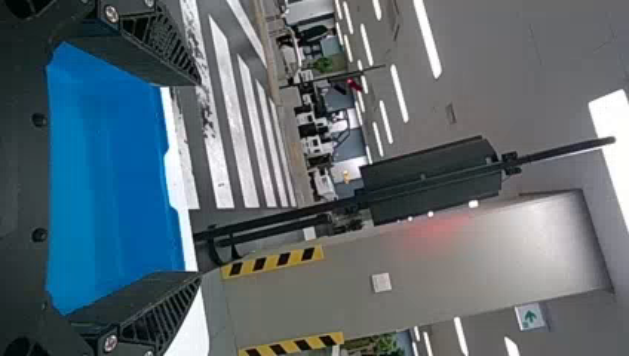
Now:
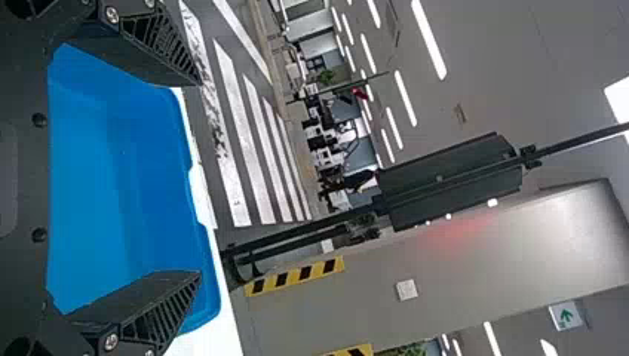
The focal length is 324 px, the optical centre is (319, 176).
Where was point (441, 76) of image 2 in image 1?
[435, 74]
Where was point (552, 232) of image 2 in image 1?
[525, 237]
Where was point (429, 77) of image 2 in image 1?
[424, 75]
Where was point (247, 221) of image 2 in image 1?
[230, 204]
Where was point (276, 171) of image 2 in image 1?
[264, 155]
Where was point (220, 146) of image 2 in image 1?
[208, 126]
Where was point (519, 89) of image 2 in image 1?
[510, 95]
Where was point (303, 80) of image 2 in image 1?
[299, 66]
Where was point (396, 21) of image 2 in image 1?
[397, 14]
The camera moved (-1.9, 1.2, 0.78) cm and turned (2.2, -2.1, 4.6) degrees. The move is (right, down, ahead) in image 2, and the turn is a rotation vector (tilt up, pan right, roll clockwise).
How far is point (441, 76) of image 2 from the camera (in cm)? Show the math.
In image 1: (435, 74)
Lens distortion: small
With the camera's turn undone = (435, 74) rotated by (-2.2, 2.1, -4.6) degrees = (439, 77)
Shift in x = 439 − 441 = -2 px, too small to triangulate
Estimated depth ≈ 450.0 cm
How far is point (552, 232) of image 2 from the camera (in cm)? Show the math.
In image 1: (525, 237)
Lens distortion: small
With the camera's turn undone = (525, 237) rotated by (-2.2, 2.1, -4.6) degrees = (549, 234)
Shift in x = 549 − 552 = -3 px, too small to triangulate
Estimated depth ≈ 219.5 cm
